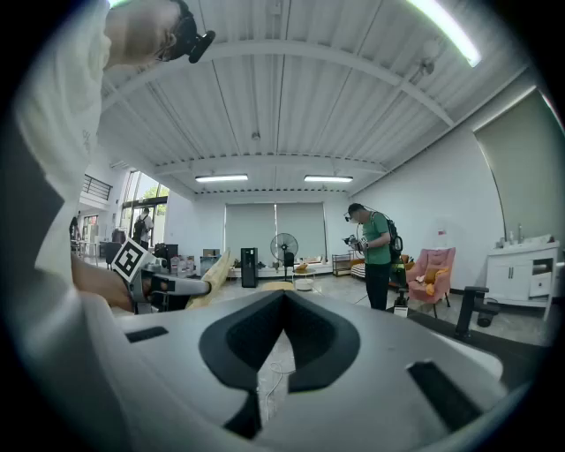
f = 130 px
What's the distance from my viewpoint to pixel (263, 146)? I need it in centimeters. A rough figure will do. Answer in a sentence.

The distance between the lens and pixel (263, 146) is 239 cm.

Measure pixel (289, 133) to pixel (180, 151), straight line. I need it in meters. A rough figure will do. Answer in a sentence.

The straight-line distance between pixel (289, 133) and pixel (180, 151) is 2.21 m.

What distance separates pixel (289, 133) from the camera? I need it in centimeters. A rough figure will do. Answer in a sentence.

Pixel (289, 133) has a depth from the camera of 206 cm.

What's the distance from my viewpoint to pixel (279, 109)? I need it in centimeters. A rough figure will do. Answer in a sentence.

The distance from the camera to pixel (279, 109) is 156 cm.

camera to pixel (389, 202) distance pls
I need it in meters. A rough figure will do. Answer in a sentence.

Measured from the camera, pixel (389, 202) is 3.01 m away.

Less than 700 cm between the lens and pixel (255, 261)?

Yes.

